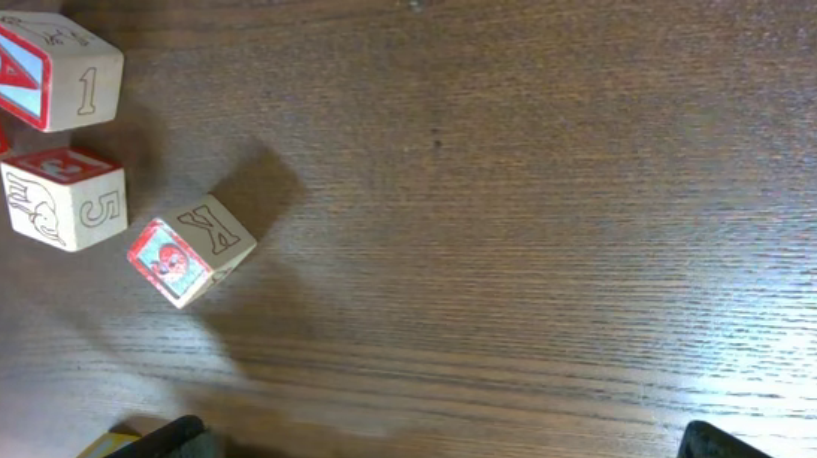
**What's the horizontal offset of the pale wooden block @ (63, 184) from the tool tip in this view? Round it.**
left 15 cm

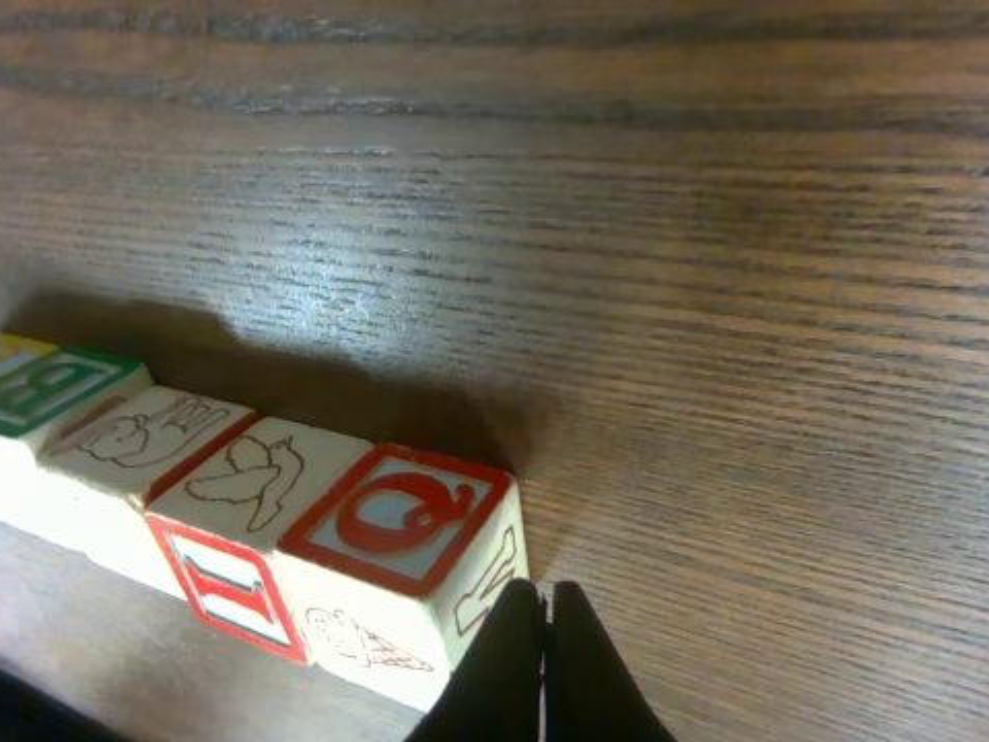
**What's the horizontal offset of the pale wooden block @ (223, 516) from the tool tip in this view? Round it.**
left 5 cm

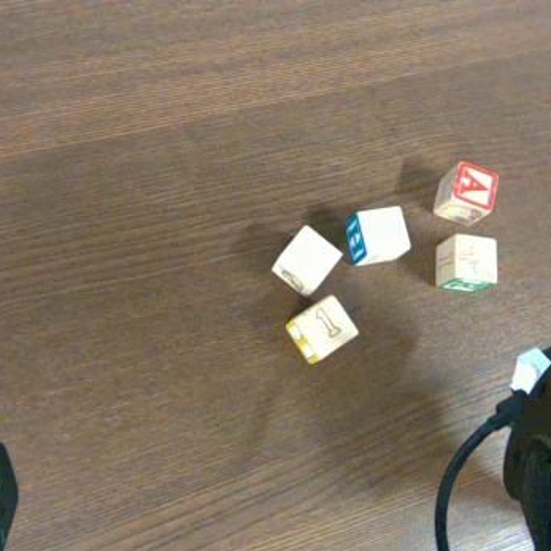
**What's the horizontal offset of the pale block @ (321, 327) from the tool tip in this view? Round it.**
right 3 cm

